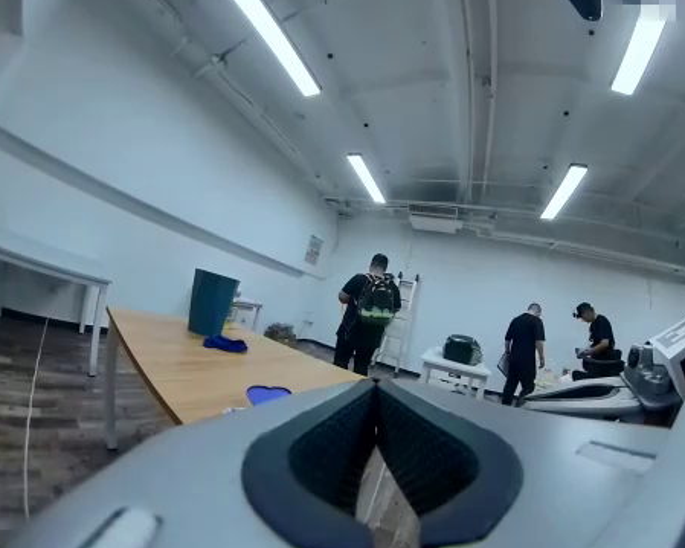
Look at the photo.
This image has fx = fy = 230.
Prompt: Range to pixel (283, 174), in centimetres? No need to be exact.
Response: 362 centimetres.

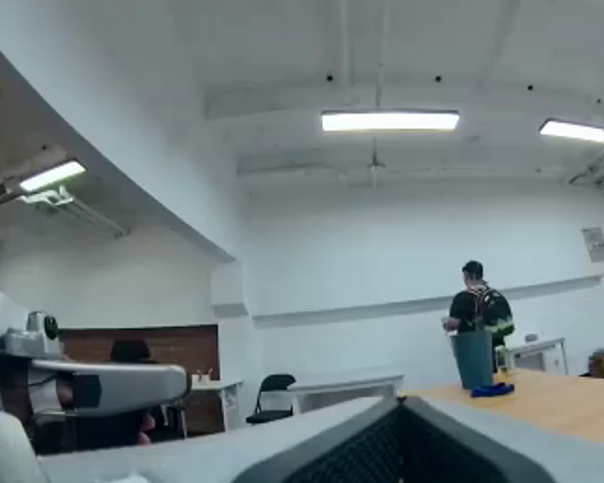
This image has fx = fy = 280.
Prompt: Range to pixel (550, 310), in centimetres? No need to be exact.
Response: 263 centimetres.

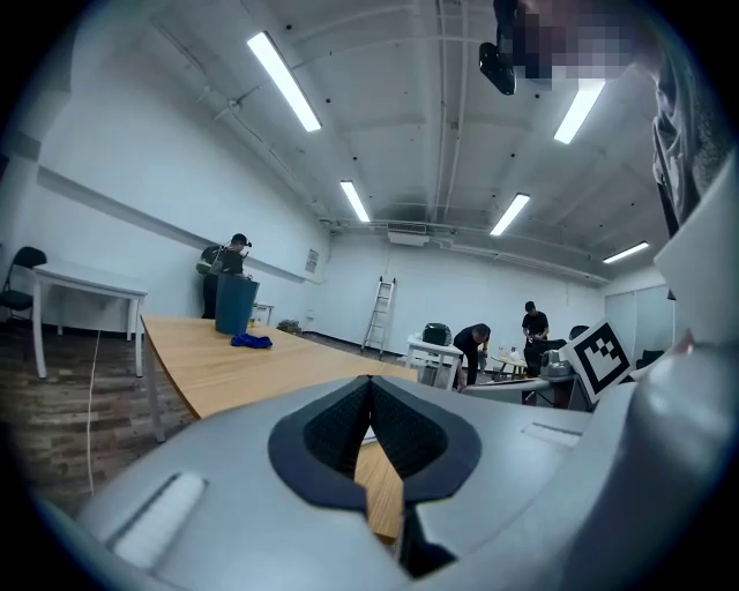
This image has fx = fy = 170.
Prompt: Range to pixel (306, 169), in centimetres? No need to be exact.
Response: 275 centimetres.

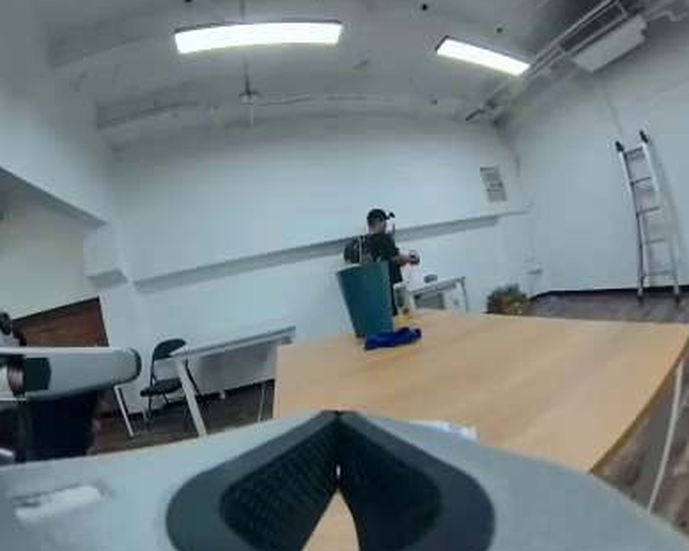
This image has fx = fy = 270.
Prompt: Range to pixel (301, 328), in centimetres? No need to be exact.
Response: 293 centimetres.

